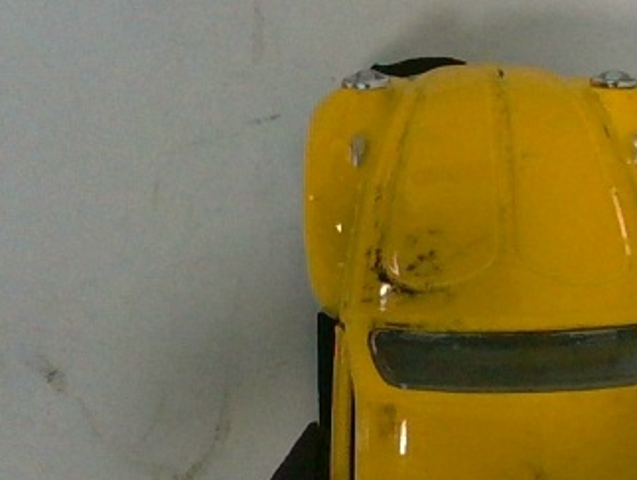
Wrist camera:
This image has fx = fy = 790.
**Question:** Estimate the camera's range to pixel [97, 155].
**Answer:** That's 0.113 meters.

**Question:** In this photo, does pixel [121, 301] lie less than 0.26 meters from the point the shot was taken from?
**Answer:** Yes.

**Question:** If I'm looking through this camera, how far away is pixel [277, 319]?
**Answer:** About 0.111 meters.

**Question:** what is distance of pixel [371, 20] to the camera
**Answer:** Maybe 0.117 meters.

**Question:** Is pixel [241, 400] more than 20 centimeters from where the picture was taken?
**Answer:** No.

